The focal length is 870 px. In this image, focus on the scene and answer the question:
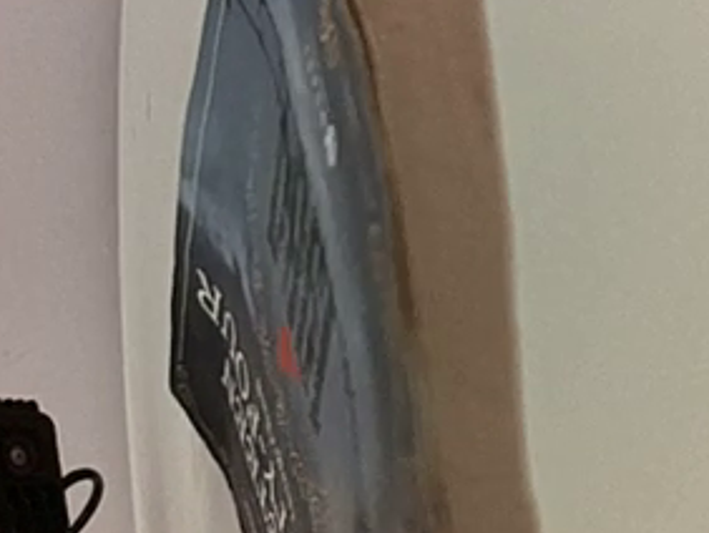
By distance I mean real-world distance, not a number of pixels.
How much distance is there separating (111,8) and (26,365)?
30.1cm

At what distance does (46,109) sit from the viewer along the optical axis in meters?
0.667

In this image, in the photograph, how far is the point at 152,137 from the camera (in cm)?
51.2

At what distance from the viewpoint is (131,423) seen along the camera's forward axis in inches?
24.92

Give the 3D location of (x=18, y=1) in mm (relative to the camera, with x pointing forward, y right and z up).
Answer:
(658, -281, 212)

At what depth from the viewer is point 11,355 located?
65.1 cm

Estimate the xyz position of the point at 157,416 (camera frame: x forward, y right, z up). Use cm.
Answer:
(51.9, -12.1, -9.2)

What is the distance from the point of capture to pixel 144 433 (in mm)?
570

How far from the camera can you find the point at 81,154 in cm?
67.8

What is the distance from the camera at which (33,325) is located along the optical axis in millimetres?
659

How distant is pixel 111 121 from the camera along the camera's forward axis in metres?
0.688

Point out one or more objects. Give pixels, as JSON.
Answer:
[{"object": "white magazine", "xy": [700, 217]}]
